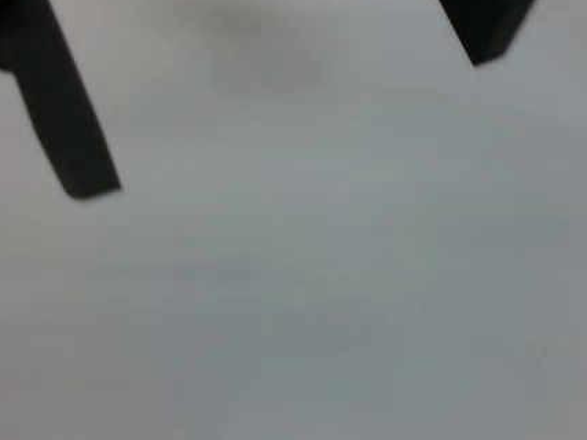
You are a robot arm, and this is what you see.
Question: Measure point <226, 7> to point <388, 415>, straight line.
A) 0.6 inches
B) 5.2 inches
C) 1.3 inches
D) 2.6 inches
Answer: B

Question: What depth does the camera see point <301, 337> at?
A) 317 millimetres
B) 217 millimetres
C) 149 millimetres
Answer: B

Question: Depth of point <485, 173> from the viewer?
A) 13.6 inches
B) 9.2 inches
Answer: B

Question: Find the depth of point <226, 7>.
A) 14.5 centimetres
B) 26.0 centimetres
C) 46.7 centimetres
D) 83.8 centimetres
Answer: B

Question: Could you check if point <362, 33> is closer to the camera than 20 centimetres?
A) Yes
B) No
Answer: B

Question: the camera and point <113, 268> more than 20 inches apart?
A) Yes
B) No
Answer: B

